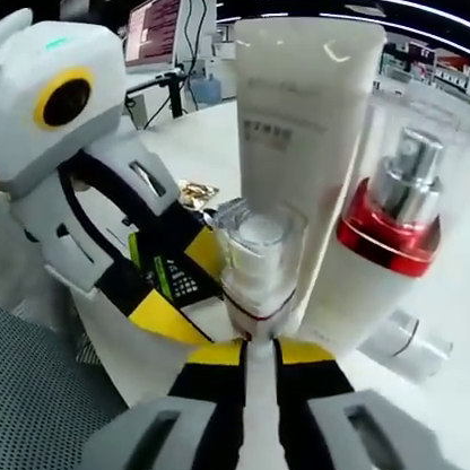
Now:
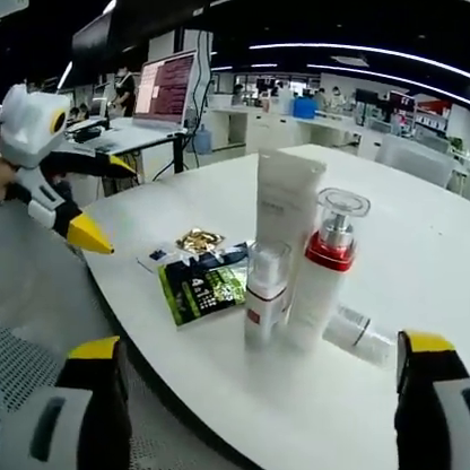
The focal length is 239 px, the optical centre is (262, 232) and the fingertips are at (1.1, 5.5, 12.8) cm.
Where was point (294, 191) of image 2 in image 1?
[313, 90]
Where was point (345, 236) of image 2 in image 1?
[427, 199]
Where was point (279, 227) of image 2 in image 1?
[282, 172]
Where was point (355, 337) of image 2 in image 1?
[397, 346]
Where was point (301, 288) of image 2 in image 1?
[323, 293]
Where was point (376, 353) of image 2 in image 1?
[422, 369]
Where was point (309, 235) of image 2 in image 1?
[344, 189]
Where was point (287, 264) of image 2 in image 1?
[297, 250]
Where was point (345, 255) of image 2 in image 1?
[421, 244]
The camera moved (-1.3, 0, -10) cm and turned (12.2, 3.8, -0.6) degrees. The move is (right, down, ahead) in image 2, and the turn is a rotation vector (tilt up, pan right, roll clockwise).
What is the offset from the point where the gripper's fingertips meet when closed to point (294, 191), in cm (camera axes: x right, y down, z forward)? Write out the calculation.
In image 1: (313, 90)
Lens distortion: too large to triangulate
Depth ≈ 17.5 cm
Right of the camera = (x - centre x) × depth / focal length = (294 - 262) × 17.5 / 239 = 2.3 cm
Down from the camera = (y - centre y) × depth / focal length = (191 - 232) × 17.5 / 239 = -3.0 cm
Offset = (right, down, depth) - fingertips = (2.3, -3.0, 17.5) - (1.1, 5.5, 12.8) = (1.2, -8.5, 4.7) cm
If I closed now, would that point be between the fingertips? no
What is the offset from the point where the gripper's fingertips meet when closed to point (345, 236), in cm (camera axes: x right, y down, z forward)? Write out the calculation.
In image 1: (427, 199)
Lens distortion: too large to triangulate
Depth ≈ 16.3 cm
Right of the camera ≈ 5.9 cm
Down from the camera ≈ 0.3 cm
Offset = (right, down, depth) - fingertips = (5.9, 0.3, 16.3) - (1.1, 5.5, 12.8) = (4.8, -5.2, 3.5) cm
If I closed now, would that point be between the fingertips? no
